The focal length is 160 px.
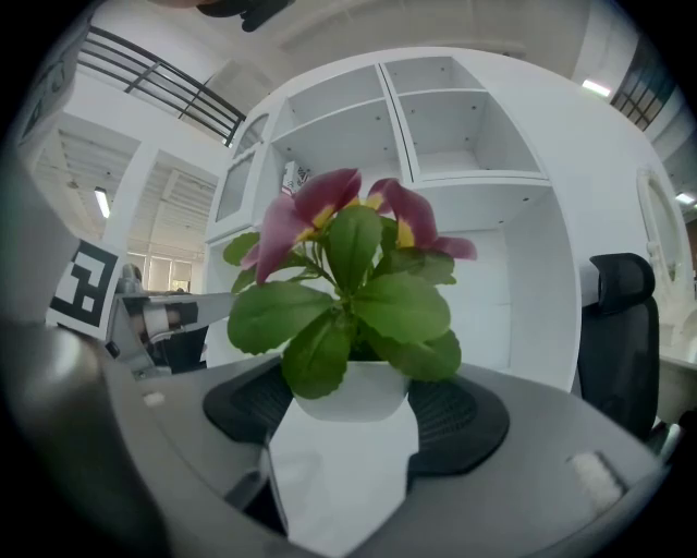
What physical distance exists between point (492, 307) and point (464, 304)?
0.089 m

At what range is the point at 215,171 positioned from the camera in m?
1.353

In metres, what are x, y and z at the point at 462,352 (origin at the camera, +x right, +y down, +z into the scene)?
(0.339, 0.232, 0.413)

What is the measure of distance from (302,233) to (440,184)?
28.8cm

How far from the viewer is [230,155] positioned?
0.536 m

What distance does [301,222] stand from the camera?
0.228ft

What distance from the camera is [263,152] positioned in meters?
0.425

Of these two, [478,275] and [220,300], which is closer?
[220,300]

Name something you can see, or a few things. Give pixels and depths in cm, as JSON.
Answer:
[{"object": "low leaves", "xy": [317, 350], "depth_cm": 6.2}]

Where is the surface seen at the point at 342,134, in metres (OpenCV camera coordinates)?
(-0.024, -0.453, 0.432)

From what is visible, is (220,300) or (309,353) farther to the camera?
(220,300)

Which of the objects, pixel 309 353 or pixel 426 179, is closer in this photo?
pixel 309 353

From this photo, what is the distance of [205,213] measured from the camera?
2138 millimetres

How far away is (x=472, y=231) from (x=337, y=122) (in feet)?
1.742

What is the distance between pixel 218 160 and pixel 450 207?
2.342 meters

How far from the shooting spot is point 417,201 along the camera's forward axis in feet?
0.235

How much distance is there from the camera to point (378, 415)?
0.075 metres

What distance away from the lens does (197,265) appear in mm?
3307
